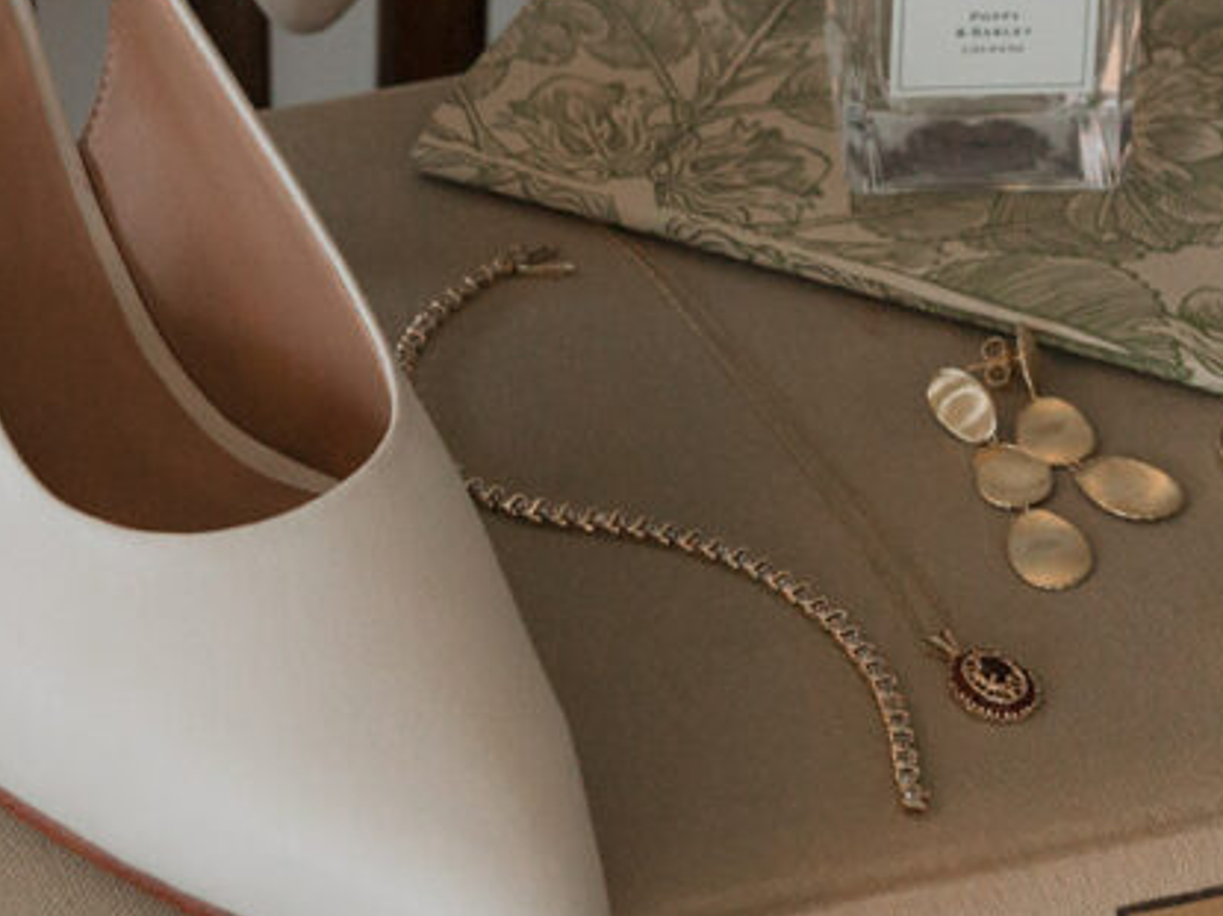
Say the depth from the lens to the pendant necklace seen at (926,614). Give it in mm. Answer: 789
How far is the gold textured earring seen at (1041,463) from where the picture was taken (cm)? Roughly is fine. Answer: 81
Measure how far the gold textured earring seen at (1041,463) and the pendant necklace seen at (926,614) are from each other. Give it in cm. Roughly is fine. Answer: 4
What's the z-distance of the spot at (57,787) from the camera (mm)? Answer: 716
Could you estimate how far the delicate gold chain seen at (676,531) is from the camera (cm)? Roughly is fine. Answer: 80
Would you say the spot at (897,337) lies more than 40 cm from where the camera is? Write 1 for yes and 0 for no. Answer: 1
